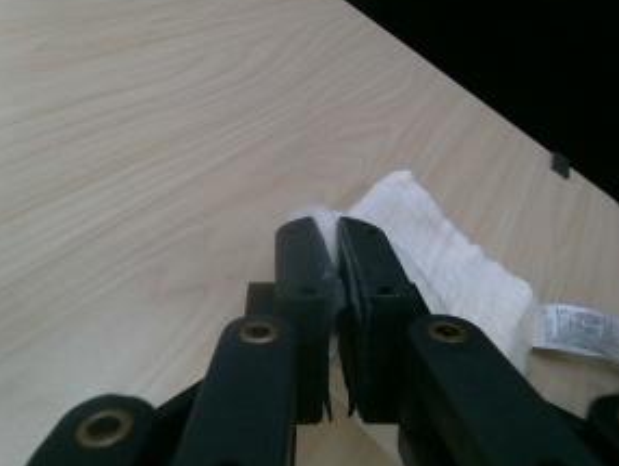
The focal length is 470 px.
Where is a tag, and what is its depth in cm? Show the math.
Pixel: (585, 332)
Edges: (585, 354), (594, 311)
Size in the image = sqrt((594 - 585)^2 + (354 - 311)^2) = 44 px
Actual size ≈ 3.0 cm
Depth = focal length * actual size / size in the image = 470 * 3.0 / 44 = 32.0 cm
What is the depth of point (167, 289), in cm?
22.0
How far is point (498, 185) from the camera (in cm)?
41.5
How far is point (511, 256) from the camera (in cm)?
35.1
